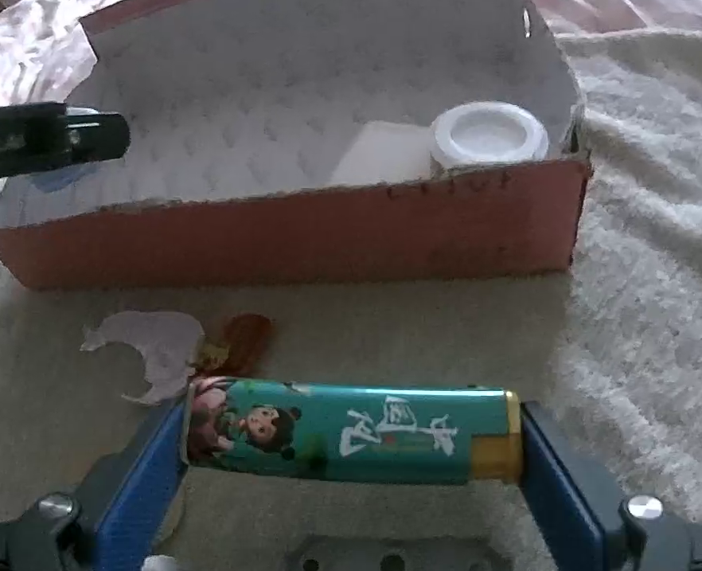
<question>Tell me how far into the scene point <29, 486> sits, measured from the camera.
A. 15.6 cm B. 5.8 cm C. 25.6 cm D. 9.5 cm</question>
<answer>A</answer>
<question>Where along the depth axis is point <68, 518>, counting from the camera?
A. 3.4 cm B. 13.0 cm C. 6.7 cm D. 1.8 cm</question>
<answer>C</answer>
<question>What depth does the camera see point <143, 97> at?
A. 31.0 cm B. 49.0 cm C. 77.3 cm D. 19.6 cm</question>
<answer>A</answer>
